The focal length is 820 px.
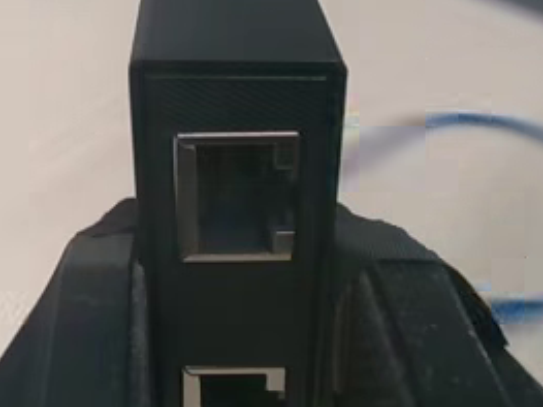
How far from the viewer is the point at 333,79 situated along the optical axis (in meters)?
0.076

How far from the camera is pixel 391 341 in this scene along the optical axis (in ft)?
0.229

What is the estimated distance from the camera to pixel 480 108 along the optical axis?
1.620 ft

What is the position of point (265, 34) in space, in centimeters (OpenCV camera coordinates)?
(-0.1, -1.7, 8.0)

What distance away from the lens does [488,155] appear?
452mm

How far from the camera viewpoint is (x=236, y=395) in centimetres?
8.8

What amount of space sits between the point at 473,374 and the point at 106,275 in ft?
0.108

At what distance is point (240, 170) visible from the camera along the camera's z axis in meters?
0.078

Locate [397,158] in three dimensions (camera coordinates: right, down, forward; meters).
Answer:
(0.063, -0.024, 0.427)

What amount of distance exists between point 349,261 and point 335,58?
2.0 cm

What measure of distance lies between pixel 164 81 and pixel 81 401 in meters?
0.029

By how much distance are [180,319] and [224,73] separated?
0.086 ft

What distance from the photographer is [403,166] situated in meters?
0.423

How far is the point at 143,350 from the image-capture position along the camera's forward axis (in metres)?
0.070

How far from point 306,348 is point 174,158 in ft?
0.082

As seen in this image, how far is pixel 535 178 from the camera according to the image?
0.447m

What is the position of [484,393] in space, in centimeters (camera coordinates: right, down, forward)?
(1.6, 1.5, 6.6)
